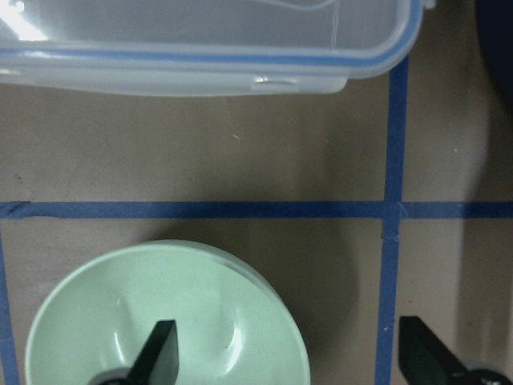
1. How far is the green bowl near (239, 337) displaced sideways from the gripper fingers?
2.3 cm left
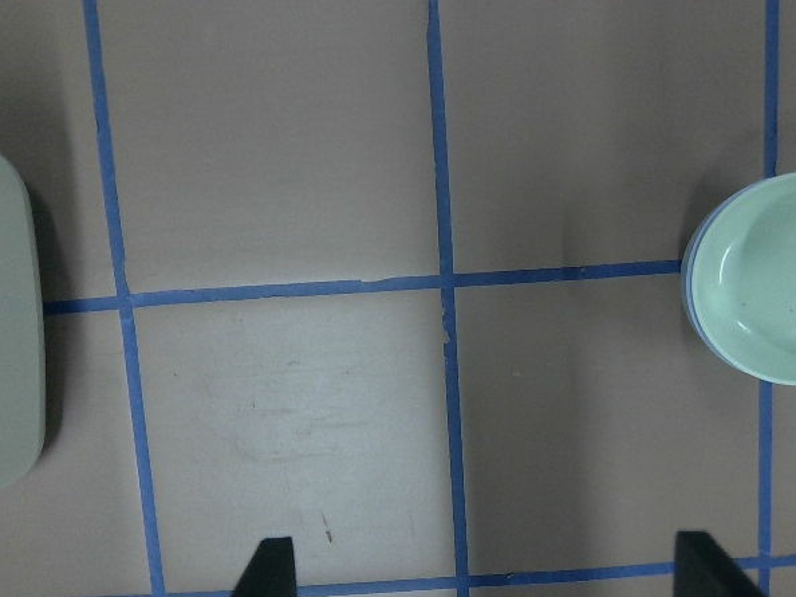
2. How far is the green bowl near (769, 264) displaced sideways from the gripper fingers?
23.1 cm right
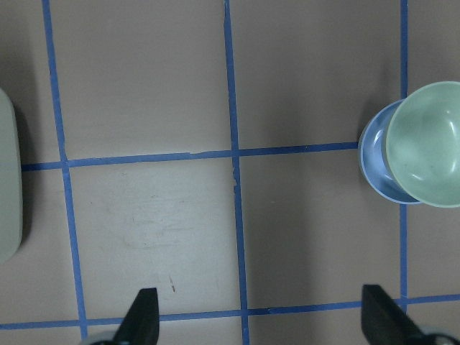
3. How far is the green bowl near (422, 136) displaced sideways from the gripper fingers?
24.6 cm right
